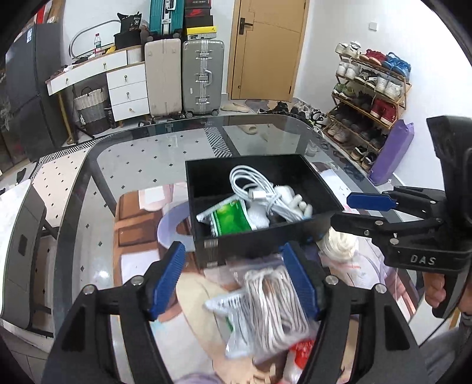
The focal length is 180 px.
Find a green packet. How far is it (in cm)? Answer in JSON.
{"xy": [227, 218], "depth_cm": 22.6}
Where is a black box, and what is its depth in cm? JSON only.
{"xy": [209, 184], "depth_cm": 26.5}
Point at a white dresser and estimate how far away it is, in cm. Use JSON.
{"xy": [126, 83], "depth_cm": 107.1}
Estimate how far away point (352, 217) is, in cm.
13.5
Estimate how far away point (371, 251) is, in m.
0.230
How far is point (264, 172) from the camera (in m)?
0.272
